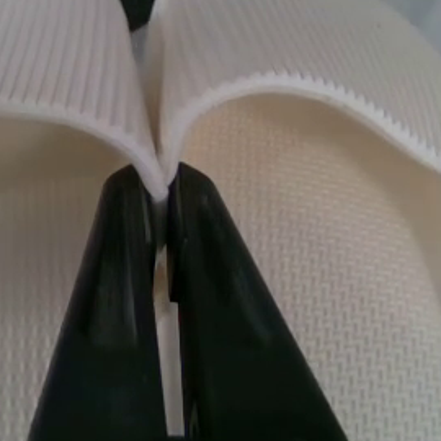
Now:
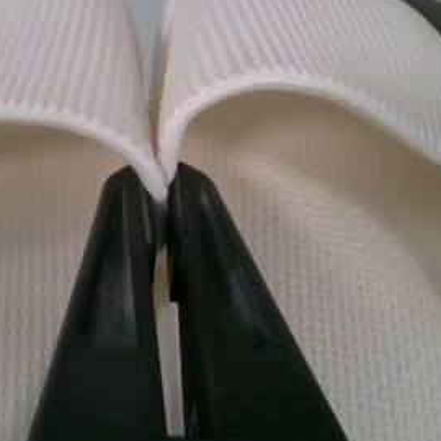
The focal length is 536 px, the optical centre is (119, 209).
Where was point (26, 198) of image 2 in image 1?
out of view
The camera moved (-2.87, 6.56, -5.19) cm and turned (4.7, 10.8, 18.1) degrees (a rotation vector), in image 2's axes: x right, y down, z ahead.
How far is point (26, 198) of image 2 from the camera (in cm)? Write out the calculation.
Match in image 1: out of view, so can't triangulate
Depth by eye ≈ 17.9 cm
